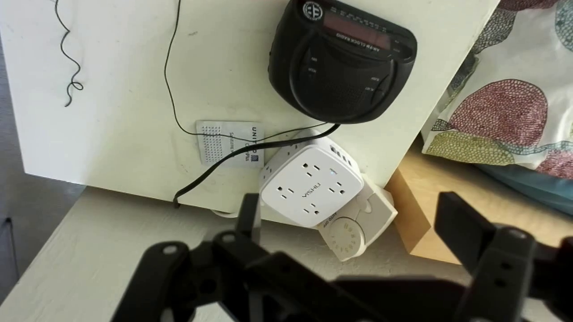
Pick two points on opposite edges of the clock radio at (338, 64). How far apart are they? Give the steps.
Actual size ≈ 13.4 cm
Endpoints: (274, 38), (401, 90)
Apparent size = √((401 - 274)² + (90 - 38)²) = 137 px
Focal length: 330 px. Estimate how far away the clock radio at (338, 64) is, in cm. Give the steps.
Distance = focal length · actual size / apparent size = 330 · 13.4 / 137 = 32.3 cm
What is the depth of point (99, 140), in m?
0.391
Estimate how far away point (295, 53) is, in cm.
29.3
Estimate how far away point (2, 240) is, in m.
1.405
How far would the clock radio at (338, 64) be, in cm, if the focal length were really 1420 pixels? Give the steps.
Distance = focal length · actual size / apparent size = 1420 · 13.4 / 137 = 138.9 cm
